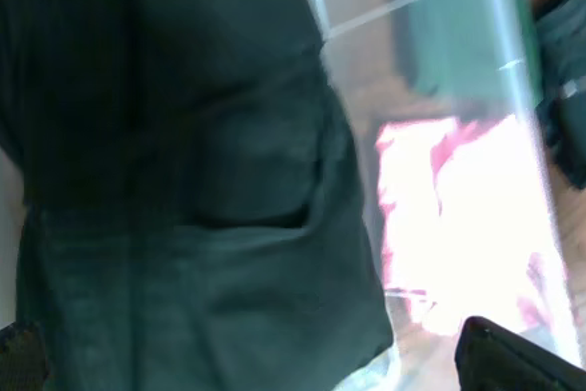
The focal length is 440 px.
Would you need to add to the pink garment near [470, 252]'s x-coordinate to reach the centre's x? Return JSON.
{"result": "no"}

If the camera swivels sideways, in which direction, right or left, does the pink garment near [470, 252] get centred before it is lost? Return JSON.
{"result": "right"}

